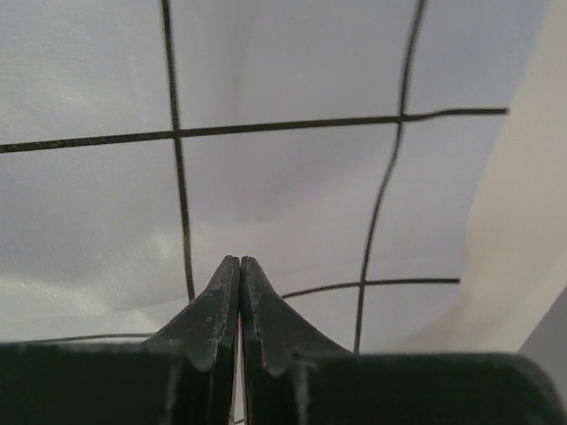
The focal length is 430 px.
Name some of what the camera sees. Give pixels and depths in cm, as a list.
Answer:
- tabletop (554, 175): 20.3 cm

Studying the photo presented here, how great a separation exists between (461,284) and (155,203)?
0.533 feet

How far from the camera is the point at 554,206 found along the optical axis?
0.705 ft

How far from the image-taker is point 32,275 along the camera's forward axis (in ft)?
0.516

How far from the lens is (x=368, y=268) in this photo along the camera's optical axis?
0.205m

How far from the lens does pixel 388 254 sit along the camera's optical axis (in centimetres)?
20.3

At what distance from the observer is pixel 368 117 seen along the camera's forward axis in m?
0.161

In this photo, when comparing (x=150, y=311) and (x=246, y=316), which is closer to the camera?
(x=246, y=316)

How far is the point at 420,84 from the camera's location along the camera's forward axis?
16.0 cm

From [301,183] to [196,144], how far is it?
0.146 ft

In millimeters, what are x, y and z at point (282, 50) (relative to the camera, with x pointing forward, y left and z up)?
(139, 1, 53)

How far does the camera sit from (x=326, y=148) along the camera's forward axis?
0.538 ft

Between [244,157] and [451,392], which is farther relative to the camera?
[244,157]

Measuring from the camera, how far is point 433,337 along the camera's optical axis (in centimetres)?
24.8

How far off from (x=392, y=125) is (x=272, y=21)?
0.200 feet

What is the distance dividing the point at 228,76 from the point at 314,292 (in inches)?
4.29

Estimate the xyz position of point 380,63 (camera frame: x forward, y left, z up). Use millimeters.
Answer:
(151, -33, 51)

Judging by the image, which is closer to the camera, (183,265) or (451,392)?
(451,392)
